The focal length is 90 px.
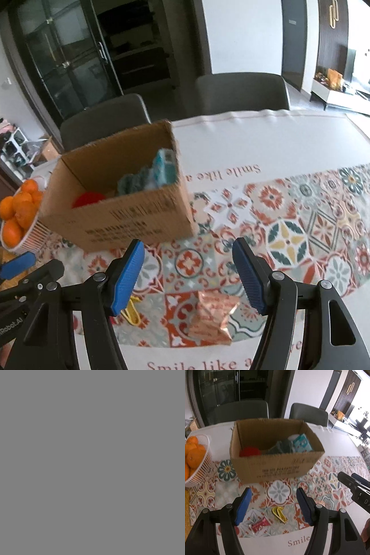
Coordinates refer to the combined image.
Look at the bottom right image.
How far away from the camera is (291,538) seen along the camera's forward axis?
20.4cm

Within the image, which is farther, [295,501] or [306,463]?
[295,501]

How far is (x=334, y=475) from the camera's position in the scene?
0.366 meters

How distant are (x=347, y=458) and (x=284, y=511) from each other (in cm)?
55.0

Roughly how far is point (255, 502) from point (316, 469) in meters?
0.285

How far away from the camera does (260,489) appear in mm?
282

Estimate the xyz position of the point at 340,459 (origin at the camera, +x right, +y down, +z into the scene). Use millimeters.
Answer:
(392, -21, 438)

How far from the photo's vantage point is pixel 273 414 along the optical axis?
4.985 ft

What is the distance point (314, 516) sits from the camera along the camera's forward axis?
0.064m

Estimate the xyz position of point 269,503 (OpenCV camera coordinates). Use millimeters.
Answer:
(-25, 134, 261)

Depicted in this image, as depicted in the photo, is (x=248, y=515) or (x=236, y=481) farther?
(x=236, y=481)

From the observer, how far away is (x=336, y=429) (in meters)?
2.143

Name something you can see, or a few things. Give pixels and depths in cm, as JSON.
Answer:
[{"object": "cardboard box", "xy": [274, 461], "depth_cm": 19.0}, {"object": "orange basket", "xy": [203, 461], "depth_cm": 21.8}]

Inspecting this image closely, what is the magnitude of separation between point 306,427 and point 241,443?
0.790ft

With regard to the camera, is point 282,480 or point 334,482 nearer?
point 282,480

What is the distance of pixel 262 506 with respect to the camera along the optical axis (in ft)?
0.828

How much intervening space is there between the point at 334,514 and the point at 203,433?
2.160ft

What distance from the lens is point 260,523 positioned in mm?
208
